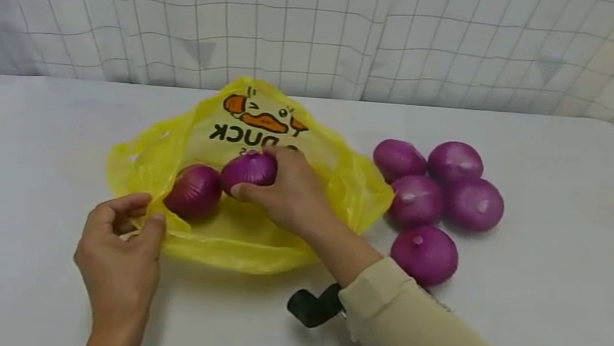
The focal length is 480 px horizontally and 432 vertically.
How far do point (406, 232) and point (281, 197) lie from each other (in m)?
0.184

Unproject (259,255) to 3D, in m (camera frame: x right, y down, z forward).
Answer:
(-0.047, 0.088, 0.496)

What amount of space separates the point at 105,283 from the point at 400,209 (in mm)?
343

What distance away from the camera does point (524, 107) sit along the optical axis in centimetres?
84.6

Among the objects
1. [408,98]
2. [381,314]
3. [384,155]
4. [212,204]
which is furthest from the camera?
[408,98]

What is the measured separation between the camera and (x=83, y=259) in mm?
419

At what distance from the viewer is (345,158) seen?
55.0 centimetres

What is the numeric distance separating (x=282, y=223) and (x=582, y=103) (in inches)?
24.73

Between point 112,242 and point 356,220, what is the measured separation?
0.790ft

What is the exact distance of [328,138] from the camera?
557 millimetres

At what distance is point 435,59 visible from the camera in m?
0.760

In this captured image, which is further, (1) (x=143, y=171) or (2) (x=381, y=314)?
(1) (x=143, y=171)

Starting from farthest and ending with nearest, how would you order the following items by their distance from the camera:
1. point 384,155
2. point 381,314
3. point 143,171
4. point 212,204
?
point 384,155
point 212,204
point 143,171
point 381,314

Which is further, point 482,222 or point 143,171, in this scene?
point 482,222

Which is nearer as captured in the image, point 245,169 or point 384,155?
point 245,169

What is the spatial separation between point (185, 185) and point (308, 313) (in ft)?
0.693

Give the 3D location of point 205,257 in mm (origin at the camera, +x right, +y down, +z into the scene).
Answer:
(-97, 87, 482)

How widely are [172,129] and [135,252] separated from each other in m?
0.168

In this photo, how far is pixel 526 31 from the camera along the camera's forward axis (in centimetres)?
72.0

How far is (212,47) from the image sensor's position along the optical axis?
725 mm

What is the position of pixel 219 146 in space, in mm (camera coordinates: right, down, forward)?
(-120, -42, 666)

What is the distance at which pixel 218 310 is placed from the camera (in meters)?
0.534

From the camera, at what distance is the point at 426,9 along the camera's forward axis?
684mm
